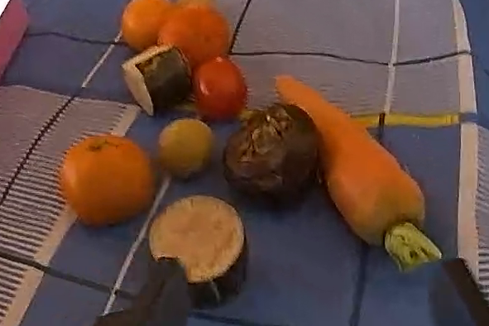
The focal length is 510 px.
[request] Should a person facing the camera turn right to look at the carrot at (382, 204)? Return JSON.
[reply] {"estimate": "no"}
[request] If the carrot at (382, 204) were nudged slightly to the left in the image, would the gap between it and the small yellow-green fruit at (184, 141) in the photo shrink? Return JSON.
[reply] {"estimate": "yes"}
